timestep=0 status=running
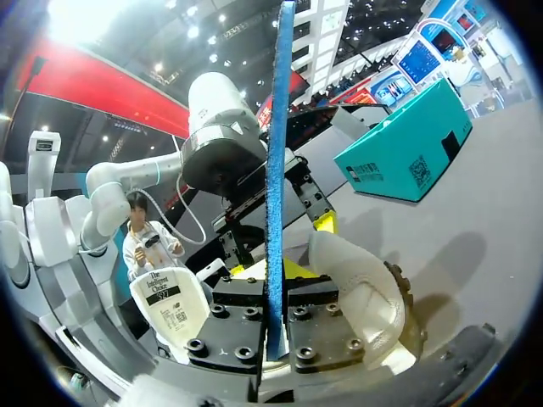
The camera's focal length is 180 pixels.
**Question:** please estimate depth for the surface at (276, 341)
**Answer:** It's 7.2 cm away.

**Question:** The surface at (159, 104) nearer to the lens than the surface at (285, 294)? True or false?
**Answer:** False

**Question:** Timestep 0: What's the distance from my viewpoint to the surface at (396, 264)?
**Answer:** It's roughly 17.4 cm from the lens.

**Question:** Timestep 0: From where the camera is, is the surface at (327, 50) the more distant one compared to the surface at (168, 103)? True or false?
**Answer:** True

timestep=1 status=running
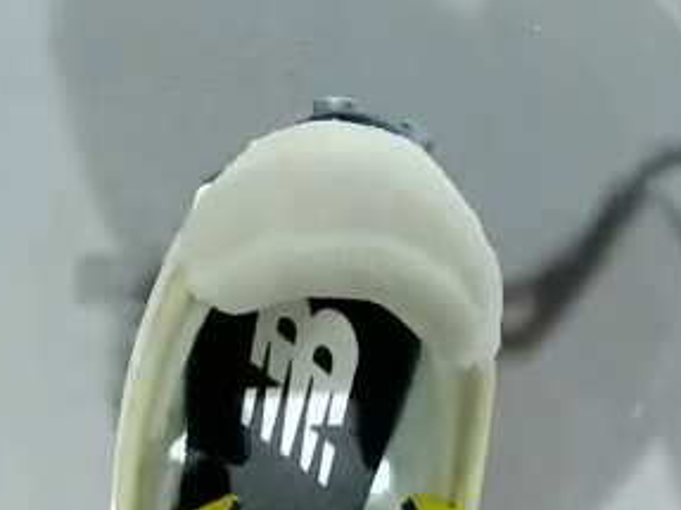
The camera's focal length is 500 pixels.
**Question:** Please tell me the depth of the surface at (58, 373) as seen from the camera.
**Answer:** The surface at (58, 373) sits about 16.9 cm away.

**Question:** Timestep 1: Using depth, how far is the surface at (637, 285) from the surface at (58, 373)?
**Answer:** It comes to 24.2 cm.

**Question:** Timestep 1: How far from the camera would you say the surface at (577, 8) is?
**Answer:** Depth: 18.2 cm.

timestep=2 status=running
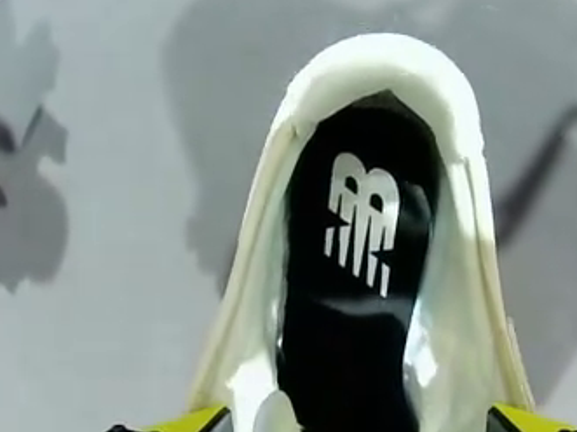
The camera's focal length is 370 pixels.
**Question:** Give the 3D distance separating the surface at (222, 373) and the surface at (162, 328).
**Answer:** ~12.5 cm

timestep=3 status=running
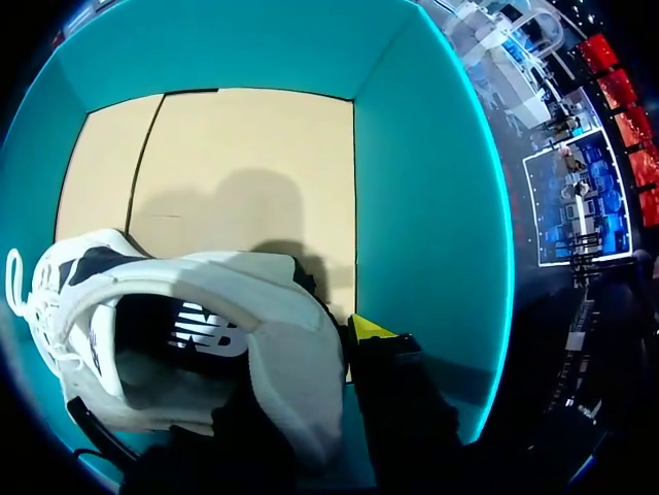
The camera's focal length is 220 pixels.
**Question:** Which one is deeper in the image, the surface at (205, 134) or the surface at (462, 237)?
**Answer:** The surface at (205, 134).

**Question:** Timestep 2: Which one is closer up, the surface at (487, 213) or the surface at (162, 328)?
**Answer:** The surface at (487, 213) is closer.

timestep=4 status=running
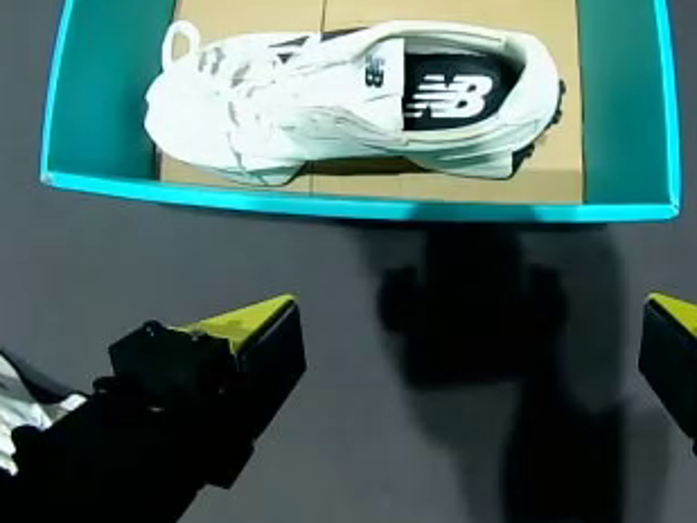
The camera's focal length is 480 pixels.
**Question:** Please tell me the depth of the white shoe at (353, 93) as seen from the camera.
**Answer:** That's 25.1 cm.

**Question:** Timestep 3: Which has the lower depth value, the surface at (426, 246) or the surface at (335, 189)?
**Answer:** The surface at (426, 246), by the look of it.

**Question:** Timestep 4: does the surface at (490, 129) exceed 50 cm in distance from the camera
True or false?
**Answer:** False

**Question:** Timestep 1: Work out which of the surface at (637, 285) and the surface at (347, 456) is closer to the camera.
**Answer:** I'd say the surface at (347, 456).

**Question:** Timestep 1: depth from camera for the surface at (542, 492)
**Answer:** Its depth is about 19.3 cm.

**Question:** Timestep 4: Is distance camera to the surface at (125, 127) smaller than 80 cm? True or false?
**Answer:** True

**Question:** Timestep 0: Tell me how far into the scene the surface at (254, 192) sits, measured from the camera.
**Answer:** Approximately 20.4 cm.

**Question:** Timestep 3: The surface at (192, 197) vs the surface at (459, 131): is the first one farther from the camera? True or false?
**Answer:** True

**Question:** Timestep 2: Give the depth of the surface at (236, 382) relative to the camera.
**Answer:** The surface at (236, 382) sits about 10.9 cm away.

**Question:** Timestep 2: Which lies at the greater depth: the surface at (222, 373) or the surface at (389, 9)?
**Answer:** The surface at (389, 9) is the farther one.

